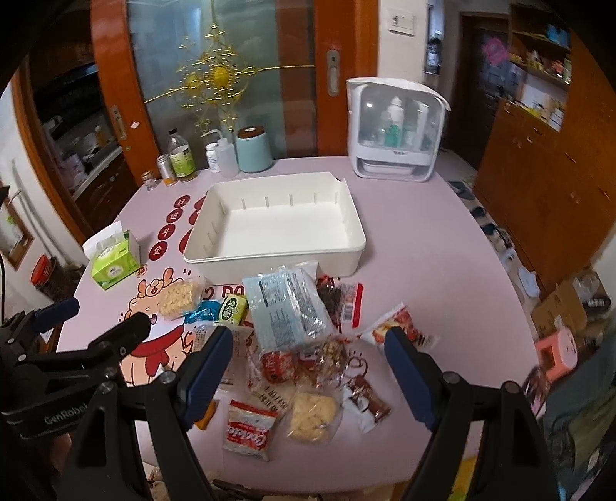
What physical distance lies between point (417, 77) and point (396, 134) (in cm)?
26.6

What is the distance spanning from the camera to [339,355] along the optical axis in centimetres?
31.9

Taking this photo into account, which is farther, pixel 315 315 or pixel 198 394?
pixel 315 315

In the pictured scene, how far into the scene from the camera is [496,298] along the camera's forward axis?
38.3 centimetres

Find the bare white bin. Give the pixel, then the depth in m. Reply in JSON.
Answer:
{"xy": [277, 226], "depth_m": 0.528}

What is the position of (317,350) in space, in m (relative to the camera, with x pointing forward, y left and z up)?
(0.342, -0.014, -0.128)

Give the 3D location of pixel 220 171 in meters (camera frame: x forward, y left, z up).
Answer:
(0.714, 0.301, 0.319)

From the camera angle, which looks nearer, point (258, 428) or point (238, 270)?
point (258, 428)

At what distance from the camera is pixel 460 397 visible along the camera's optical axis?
0.062 metres

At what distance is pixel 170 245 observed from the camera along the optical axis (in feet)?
1.675

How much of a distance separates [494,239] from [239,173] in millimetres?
1872

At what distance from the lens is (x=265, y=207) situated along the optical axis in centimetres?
57.1

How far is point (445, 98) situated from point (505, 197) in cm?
173.0

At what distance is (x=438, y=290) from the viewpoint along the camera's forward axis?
407mm

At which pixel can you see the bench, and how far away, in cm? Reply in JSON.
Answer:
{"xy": [443, 269], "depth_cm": 43.7}

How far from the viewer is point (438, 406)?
63 millimetres

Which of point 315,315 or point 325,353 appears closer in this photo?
point 325,353

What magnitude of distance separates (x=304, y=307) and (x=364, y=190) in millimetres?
407

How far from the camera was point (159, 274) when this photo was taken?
0.454 meters
